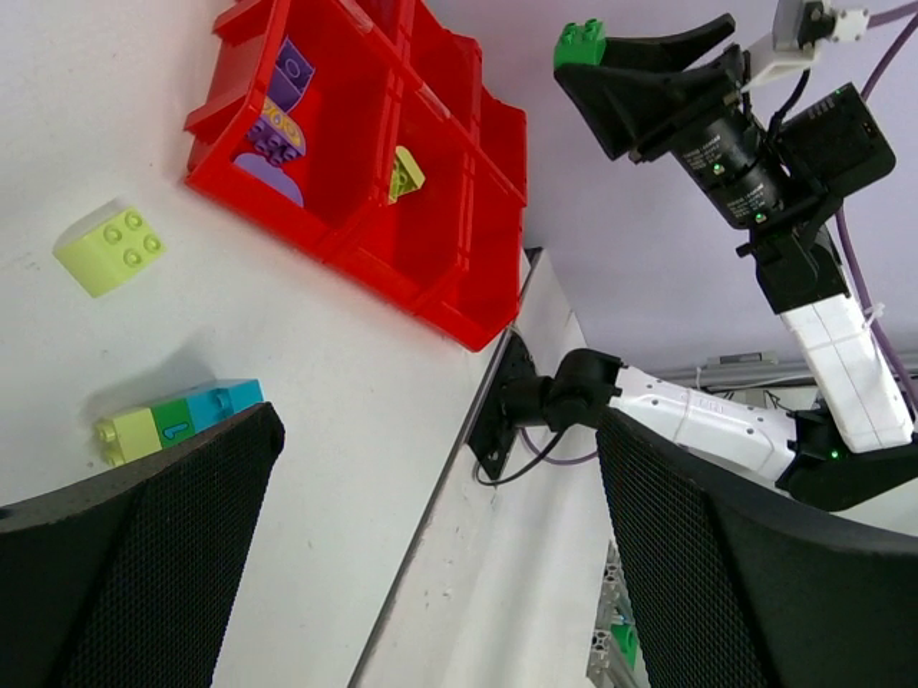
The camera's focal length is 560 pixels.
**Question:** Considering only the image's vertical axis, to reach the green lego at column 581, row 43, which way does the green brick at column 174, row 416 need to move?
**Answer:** Up.

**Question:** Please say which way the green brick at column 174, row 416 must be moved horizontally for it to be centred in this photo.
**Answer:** Right.

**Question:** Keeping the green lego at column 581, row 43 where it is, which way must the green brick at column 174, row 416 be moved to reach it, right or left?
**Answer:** Right.

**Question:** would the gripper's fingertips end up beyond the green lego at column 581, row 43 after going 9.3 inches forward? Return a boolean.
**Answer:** False

